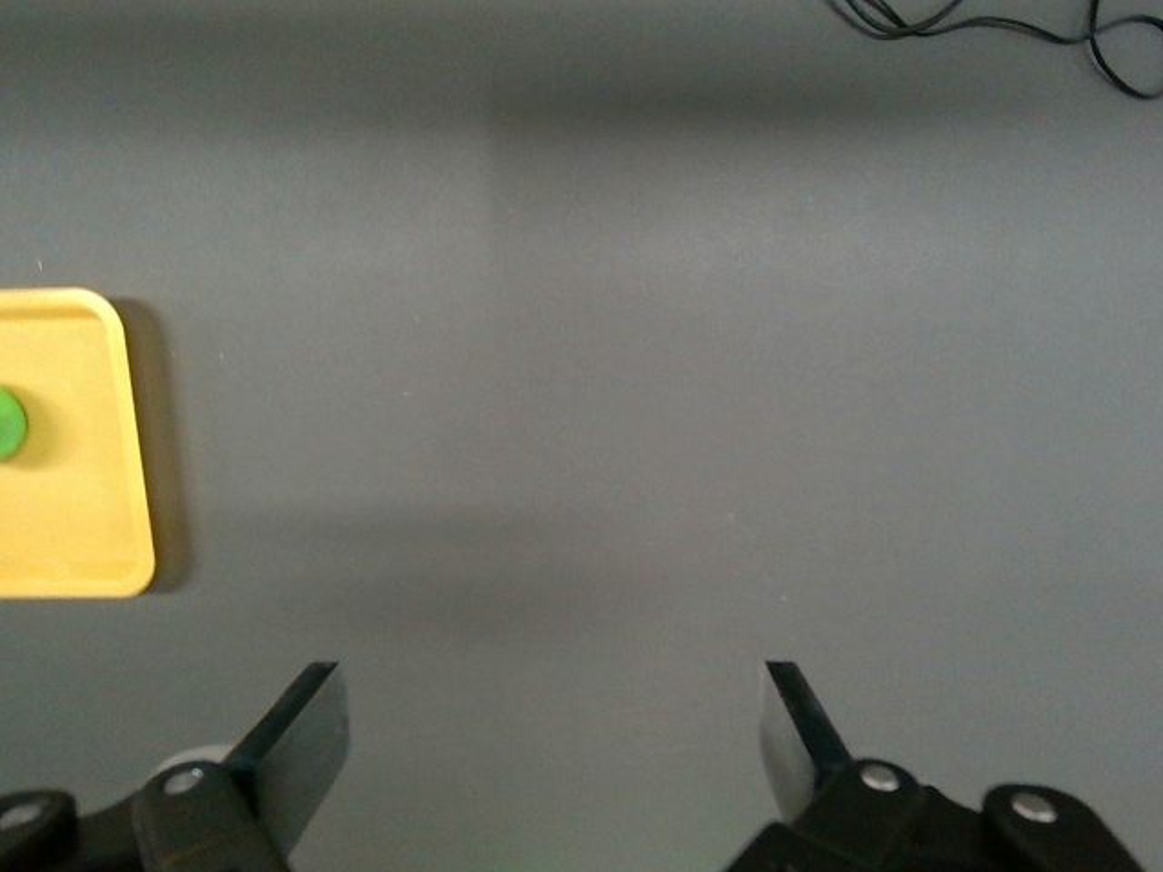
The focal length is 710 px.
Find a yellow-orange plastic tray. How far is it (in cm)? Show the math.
Pixel: (75, 509)
Edges: (77, 289), (77, 596)
Span in the image = 596 − 289 = 307 px
Actual span ≈ 27.0 cm
Depth = focal length × actual span / span in the image = 710 × 27.0 / 307 = 62.4 cm
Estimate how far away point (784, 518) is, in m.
0.591
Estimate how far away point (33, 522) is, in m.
0.631
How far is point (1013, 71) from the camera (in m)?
0.522
